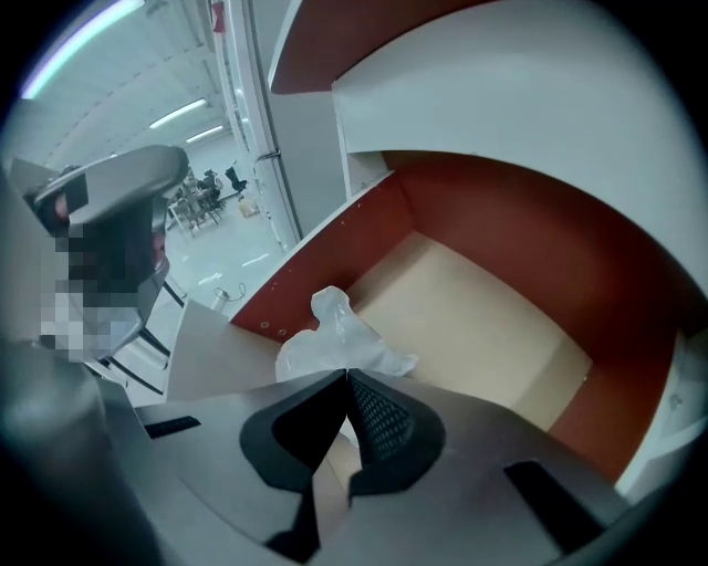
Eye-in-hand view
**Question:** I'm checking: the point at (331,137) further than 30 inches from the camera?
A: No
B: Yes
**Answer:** A

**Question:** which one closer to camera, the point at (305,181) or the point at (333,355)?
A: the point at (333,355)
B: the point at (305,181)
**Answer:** A

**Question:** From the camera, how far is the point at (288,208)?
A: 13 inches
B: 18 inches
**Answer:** B

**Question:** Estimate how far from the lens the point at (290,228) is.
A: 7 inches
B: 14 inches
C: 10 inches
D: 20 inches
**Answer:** D

